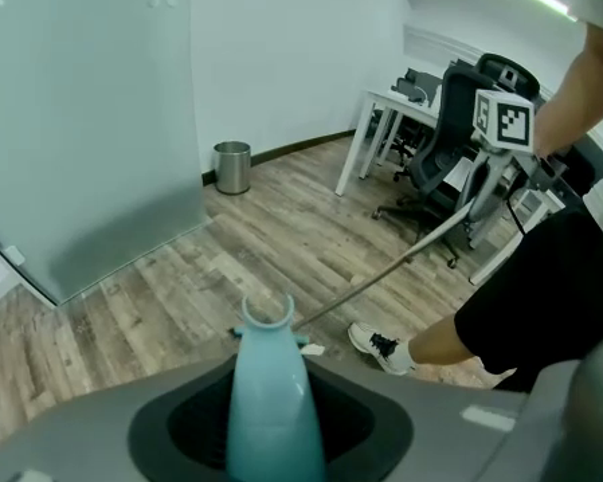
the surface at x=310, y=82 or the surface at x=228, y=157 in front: the surface at x=228, y=157
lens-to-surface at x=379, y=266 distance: 1097 millimeters
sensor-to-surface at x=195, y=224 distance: 992 millimeters
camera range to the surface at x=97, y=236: 570 millimeters
